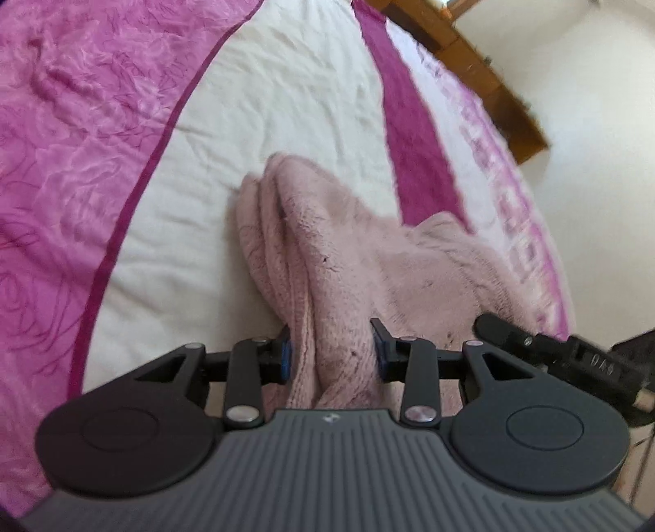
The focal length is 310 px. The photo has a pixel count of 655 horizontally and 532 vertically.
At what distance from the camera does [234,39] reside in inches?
12.61

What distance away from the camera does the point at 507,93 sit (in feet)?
6.31

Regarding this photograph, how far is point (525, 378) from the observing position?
0.228 ft

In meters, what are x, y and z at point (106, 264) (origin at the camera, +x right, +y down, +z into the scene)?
(-0.126, 0.007, 0.135)

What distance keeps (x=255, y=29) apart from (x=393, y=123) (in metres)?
0.28

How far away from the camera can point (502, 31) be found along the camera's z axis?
2.02m

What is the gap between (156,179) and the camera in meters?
0.18

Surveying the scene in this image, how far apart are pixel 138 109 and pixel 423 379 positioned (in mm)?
275

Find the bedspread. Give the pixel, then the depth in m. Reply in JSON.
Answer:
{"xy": [82, 143], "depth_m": 0.151}

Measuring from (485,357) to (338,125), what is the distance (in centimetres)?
36.4

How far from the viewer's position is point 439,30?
72.40 inches

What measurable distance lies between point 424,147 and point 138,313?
20.69 inches

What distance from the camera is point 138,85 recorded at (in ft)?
0.68

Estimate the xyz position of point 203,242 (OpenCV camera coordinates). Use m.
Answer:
(-0.082, -0.006, 0.182)

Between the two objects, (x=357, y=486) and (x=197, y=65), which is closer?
(x=357, y=486)

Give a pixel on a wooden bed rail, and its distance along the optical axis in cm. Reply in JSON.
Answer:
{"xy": [483, 70], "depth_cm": 197.3}

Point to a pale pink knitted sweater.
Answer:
(348, 254)

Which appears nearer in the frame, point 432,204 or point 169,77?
point 169,77

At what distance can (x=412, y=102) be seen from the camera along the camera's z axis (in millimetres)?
620

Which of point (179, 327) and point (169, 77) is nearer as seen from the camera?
point (179, 327)
